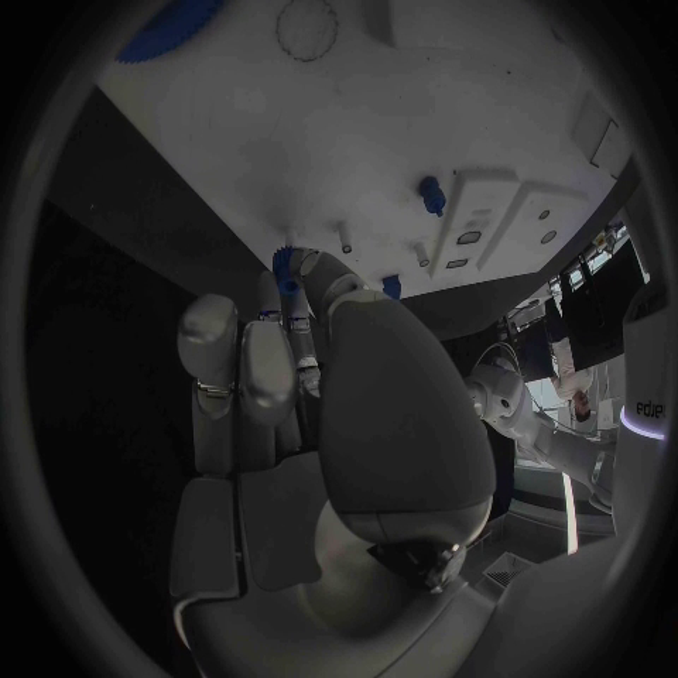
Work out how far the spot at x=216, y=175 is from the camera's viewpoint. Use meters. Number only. 0.077
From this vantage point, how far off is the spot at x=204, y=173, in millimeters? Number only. 73
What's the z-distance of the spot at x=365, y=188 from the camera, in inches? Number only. 4.1
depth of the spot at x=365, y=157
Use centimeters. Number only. 8.5
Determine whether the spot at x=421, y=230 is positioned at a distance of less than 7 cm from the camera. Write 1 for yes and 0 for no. 0
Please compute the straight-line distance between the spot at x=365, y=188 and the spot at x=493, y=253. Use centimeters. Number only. 17.3
